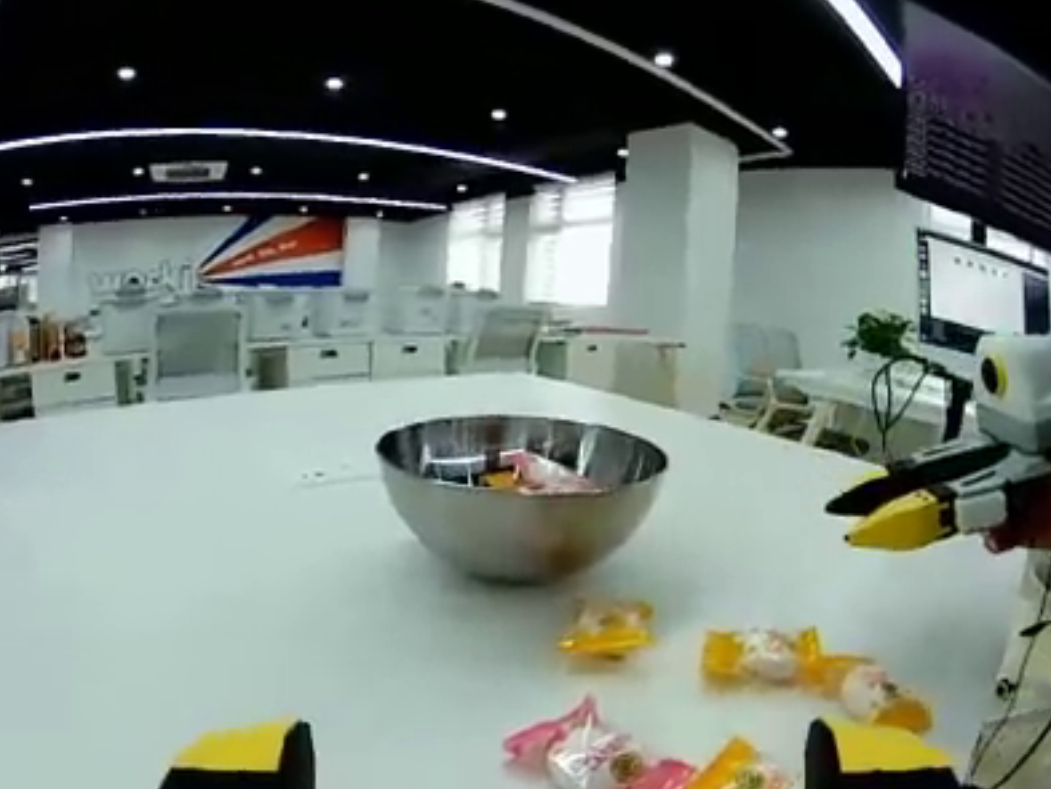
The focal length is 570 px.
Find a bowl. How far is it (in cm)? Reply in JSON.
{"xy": [504, 536], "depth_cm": 31.1}
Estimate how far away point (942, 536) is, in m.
0.27
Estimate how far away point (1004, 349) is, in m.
0.26
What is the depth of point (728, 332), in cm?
457.5
